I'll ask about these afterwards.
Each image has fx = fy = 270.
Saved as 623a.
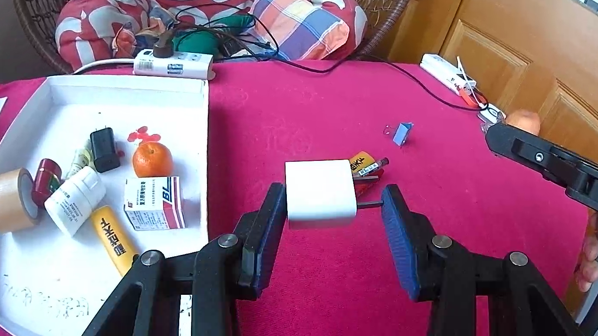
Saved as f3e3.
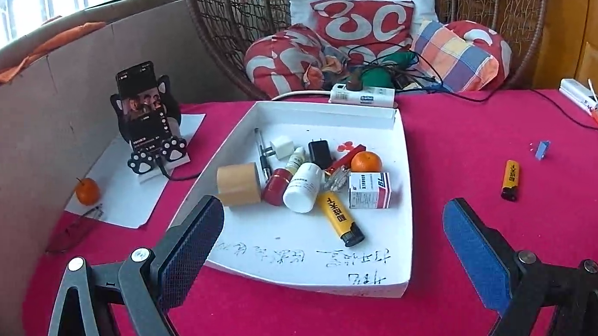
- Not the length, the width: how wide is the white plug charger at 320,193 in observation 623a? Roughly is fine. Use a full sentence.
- The breadth of the white plug charger at 320,193 in observation 623a is about 28 millimeters.
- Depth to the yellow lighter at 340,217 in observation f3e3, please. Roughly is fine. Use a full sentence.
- The z-distance from the camera to the yellow lighter at 340,217 in observation f3e3 is 301 millimeters.
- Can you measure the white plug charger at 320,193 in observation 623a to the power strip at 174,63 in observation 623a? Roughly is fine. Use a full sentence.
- Between the white plug charger at 320,193 in observation 623a and the power strip at 174,63 in observation 623a, the distance is 345 millimeters.
